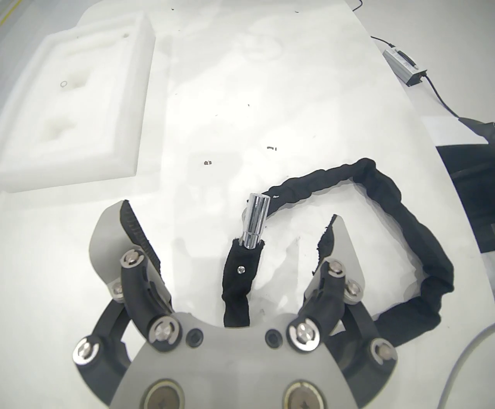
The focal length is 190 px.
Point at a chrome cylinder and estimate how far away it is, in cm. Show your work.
Position in the image: (255, 220)
Endpoints: (246, 248), (260, 193)
Span in pixels = √((260 - 246)² + (248 - 193)²) = 57 px
True span ≈ 4.9 cm
Depth = focal length × true span / span in pixels = 190 × 4.9 / 57 = 16.3 cm
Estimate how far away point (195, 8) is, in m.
0.35
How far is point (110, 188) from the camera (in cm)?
22.2
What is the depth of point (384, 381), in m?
0.05
